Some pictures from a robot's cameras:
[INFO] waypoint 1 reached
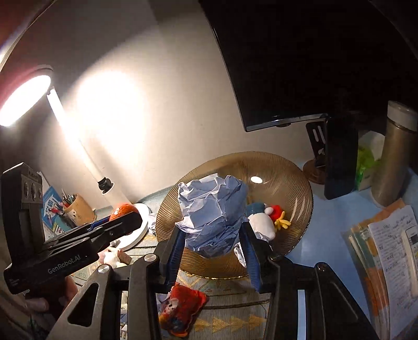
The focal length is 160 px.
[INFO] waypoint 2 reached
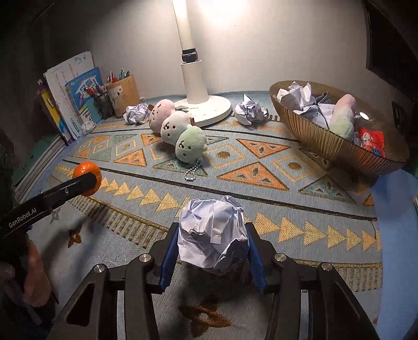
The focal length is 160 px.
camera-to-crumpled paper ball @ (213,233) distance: 89 mm
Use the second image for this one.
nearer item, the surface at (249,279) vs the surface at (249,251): the surface at (249,251)
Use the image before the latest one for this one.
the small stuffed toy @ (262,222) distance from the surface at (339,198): 185 mm
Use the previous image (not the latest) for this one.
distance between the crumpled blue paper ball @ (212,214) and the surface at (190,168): 303 mm
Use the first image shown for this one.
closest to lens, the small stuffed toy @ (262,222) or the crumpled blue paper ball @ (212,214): the crumpled blue paper ball
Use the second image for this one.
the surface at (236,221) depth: 95 mm
